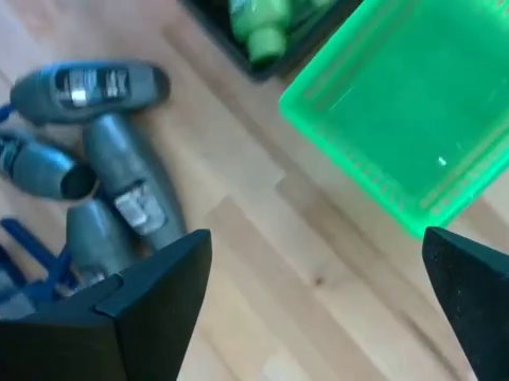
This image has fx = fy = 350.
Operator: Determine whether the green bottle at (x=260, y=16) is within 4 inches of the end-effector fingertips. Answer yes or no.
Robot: No.
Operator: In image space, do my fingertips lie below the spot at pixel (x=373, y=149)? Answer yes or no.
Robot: Yes.
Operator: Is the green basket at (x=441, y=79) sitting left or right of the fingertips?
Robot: right
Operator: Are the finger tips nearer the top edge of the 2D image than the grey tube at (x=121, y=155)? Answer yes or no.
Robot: No.
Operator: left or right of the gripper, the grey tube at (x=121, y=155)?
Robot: left
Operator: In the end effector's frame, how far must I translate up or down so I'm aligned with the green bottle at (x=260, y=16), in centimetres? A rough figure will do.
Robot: up 8
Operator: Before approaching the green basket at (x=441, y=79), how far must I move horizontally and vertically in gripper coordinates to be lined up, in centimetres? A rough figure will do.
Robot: right 9, up 4
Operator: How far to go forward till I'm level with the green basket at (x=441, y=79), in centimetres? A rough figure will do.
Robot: 14
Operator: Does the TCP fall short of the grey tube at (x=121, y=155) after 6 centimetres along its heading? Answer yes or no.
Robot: Yes.
